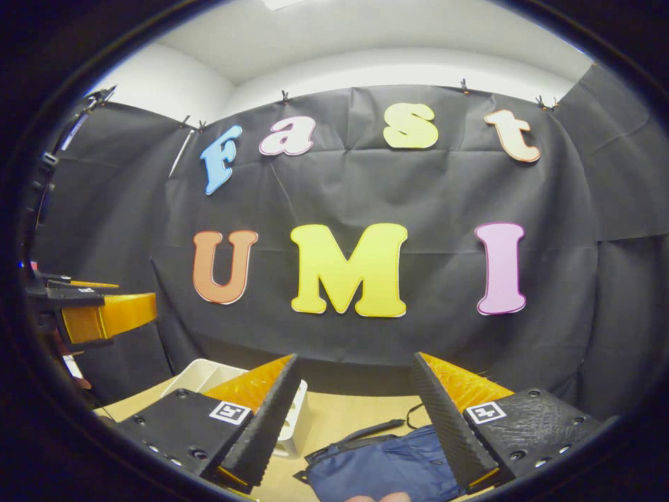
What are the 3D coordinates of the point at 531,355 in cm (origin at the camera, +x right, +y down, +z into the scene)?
(65.2, 37.4, 48.7)

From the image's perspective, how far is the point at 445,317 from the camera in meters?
0.581

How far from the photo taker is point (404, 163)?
0.670 meters

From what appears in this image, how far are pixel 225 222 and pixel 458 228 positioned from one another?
0.797 metres

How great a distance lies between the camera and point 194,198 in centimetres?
81.1

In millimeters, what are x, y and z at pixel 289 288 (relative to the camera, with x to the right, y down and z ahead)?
(-145, 132, 723)

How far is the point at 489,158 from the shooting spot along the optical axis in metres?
0.592

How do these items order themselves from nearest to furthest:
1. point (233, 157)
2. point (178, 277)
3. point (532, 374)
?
point (532, 374), point (178, 277), point (233, 157)

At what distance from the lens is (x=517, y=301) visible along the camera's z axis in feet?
1.711

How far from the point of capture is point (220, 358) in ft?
2.363

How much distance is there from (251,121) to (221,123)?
0.195 m

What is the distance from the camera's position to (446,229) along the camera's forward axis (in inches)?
24.36

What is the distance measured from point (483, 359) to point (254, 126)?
1327 mm

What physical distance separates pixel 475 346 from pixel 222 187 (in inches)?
43.35

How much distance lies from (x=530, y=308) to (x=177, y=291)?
122.6 cm

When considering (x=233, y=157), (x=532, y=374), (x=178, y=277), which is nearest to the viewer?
(x=532, y=374)

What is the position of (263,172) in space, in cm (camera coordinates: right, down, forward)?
(-26.4, -33.2, 79.9)

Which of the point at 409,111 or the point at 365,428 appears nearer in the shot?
the point at 365,428

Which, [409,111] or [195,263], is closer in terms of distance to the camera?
[409,111]

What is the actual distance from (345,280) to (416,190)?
374mm

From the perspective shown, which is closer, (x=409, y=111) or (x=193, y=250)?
(x=409, y=111)

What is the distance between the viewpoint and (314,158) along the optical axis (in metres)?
0.751

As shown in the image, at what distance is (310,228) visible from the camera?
728 millimetres
